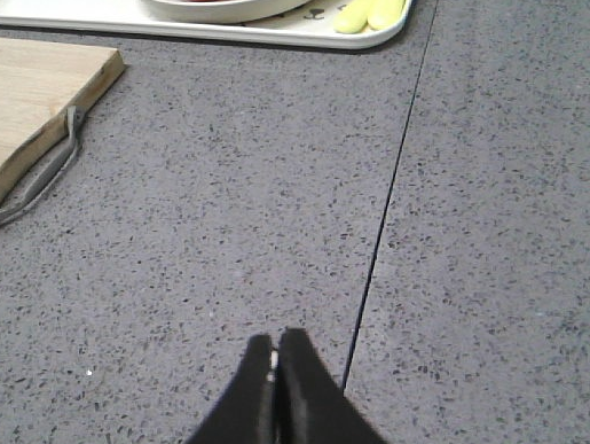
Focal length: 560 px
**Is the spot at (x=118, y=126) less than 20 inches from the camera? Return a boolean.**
true

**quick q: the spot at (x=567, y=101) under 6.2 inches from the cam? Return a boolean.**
false

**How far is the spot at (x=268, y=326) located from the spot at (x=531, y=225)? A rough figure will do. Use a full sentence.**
Between the spot at (x=268, y=326) and the spot at (x=531, y=225), the distance is 5 inches.

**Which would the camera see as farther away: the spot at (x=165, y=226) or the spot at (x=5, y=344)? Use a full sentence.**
Of the spot at (x=165, y=226) and the spot at (x=5, y=344), the more distant from the viewpoint is the spot at (x=165, y=226).

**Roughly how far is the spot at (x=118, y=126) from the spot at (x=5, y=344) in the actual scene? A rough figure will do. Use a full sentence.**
The direct distance between the spot at (x=118, y=126) and the spot at (x=5, y=344) works out to 6 inches.

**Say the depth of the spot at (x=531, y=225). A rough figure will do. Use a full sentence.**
The spot at (x=531, y=225) sits 11 inches from the camera.

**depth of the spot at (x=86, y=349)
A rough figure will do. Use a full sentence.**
The photo places the spot at (x=86, y=349) at a depth of 10 inches.

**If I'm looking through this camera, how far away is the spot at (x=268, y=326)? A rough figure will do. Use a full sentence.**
The depth of the spot at (x=268, y=326) is 10 inches.

